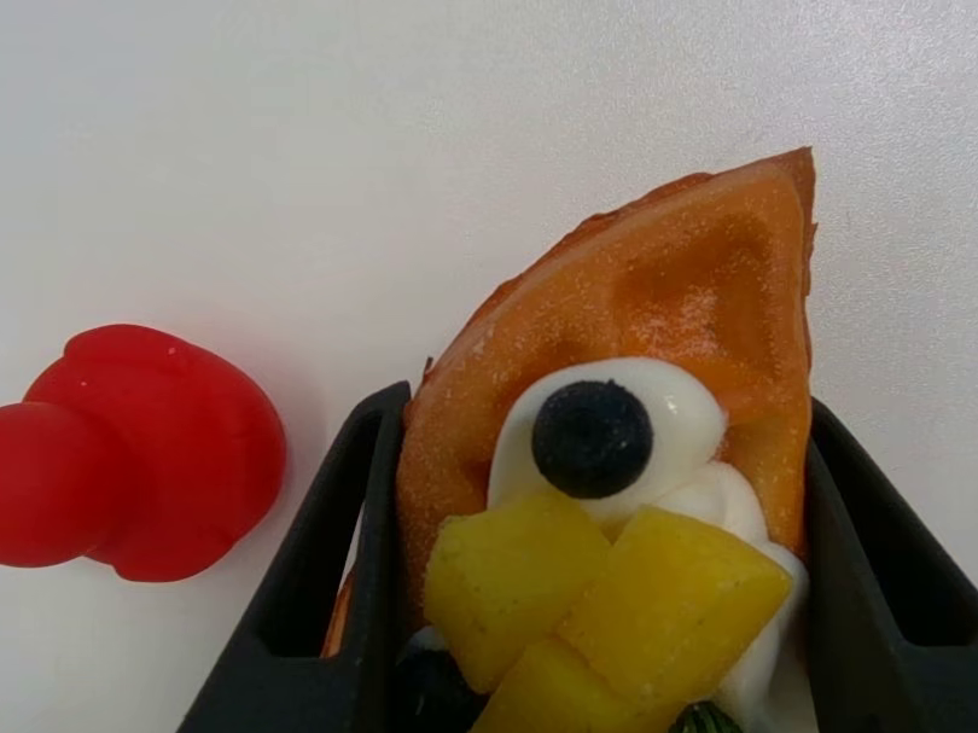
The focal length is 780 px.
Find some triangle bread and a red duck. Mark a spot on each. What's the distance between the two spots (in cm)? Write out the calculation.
Triangle bread: at (650, 362), depth ≈ 9.8 cm
Red duck: at (110, 472), depth ≈ 12.3 cm
Gap in the image plane ≈ 8.3 cm
Depth gap = 12.3 - 9.8 = 2.5 cm
Straight-line distance = √(gap in the image plane² + depth gap²) = √(8.3² + 2.5²) = 8.7 cm
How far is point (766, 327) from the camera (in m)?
0.102
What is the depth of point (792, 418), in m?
0.103
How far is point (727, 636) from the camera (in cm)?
9.1
